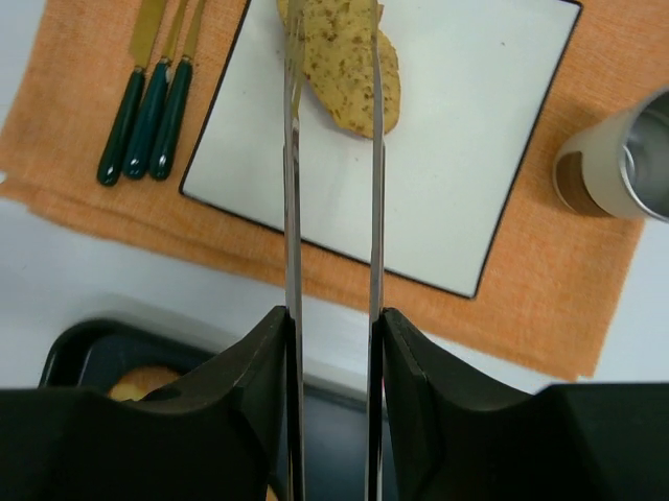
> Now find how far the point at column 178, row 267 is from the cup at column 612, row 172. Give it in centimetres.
29.0
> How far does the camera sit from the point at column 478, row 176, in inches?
11.3
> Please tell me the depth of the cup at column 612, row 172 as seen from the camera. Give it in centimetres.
23.2
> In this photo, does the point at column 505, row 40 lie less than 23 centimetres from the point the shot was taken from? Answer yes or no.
no
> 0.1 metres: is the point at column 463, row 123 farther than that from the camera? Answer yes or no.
yes
